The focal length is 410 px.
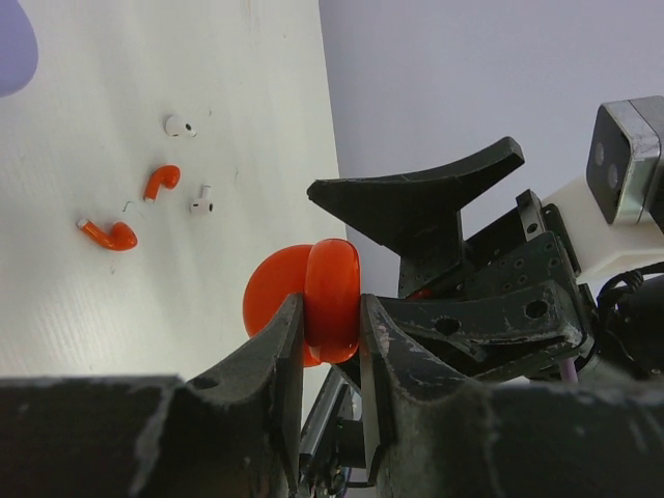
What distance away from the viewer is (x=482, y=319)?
153 mm

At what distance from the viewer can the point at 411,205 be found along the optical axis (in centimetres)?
24.2

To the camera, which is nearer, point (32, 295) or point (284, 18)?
point (32, 295)

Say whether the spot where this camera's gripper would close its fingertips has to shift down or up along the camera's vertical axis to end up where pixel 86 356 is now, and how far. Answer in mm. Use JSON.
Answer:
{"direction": "down", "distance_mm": 35}

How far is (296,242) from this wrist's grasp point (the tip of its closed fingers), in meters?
0.351

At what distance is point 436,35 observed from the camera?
665 mm

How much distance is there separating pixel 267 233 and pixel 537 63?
53.4 centimetres

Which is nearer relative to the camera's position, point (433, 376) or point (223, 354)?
point (433, 376)

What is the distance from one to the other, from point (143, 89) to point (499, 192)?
0.615 m

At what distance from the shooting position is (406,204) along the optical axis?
0.242 metres

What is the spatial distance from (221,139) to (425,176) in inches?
7.36

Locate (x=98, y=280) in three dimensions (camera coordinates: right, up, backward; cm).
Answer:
(-12.7, -1.7, -21.1)

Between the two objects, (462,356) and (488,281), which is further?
(488,281)

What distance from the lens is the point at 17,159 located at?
0.173 metres

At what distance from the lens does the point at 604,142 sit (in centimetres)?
16.9

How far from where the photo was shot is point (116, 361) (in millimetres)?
220

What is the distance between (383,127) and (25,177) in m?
0.623

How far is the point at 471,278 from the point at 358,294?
8.3 centimetres

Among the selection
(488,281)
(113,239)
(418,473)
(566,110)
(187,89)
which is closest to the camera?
(418,473)

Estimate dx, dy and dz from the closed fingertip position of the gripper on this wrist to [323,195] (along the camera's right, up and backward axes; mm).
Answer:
(-7, 51, -96)

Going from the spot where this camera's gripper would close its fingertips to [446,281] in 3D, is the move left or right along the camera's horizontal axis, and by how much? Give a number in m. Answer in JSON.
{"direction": "right", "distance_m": 0.063}

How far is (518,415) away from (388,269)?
0.780m

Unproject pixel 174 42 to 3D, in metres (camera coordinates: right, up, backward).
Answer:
(-0.115, 0.145, -0.282)

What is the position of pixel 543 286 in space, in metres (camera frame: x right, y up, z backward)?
(0.076, -0.014, -0.150)

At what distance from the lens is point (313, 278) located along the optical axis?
140 mm

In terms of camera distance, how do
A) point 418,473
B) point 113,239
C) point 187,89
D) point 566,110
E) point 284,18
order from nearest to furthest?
point 418,473, point 113,239, point 187,89, point 284,18, point 566,110

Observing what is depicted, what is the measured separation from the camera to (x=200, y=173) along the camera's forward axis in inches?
12.04
